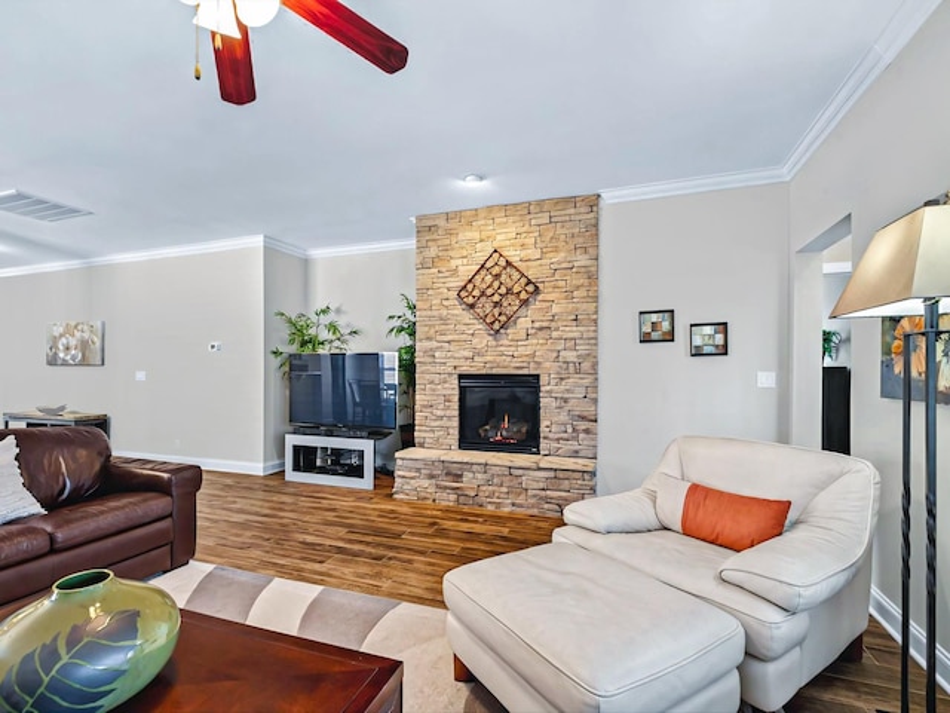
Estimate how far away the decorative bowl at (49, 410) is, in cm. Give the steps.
Edges: (36, 410), (66, 408)
Physical size ≈ 37.4 cm
Size in pixels = √((66 − 36)² + (410 − 408)²) = 30 px
Focal length ≈ 500 px
Depth = focal length × physical size ÷ size in pixels = 500 × 37.4 ÷ 30 = 623.3 cm
